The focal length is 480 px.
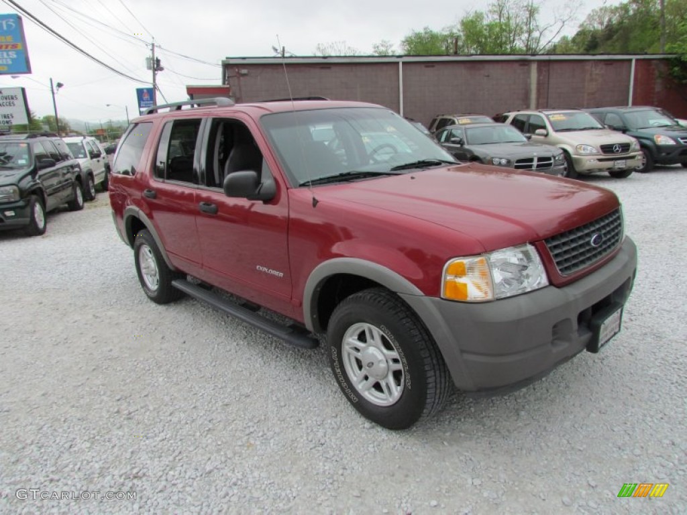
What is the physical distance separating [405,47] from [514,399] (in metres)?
57.1

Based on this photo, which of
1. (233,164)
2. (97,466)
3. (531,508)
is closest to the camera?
(531,508)

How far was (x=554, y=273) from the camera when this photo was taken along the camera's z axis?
2.35 m

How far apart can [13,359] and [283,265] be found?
2.56 meters

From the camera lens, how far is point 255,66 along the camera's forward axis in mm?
18922

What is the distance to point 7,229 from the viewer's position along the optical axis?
8.67 meters

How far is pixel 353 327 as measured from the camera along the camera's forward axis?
2.75m

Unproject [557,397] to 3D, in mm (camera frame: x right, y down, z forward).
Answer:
(1314, 862, 2959)

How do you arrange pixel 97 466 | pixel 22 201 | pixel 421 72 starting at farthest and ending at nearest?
pixel 421 72 → pixel 22 201 → pixel 97 466

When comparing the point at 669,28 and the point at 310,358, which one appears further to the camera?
the point at 669,28

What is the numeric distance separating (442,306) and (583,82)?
23088 millimetres

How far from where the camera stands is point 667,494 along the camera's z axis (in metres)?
2.20

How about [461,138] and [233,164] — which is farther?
[461,138]

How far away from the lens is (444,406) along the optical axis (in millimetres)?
2705

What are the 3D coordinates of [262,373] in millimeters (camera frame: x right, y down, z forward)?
(-584, 841, 3486)

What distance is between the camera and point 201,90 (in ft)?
68.4

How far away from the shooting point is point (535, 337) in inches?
88.1

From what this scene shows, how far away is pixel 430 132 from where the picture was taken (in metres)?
14.7

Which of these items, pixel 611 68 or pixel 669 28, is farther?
pixel 669 28

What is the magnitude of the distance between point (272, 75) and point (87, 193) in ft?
30.0

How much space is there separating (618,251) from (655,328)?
47.3 inches

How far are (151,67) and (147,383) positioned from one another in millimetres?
36938

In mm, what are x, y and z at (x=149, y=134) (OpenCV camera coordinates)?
(-1872, -1187, 4652)
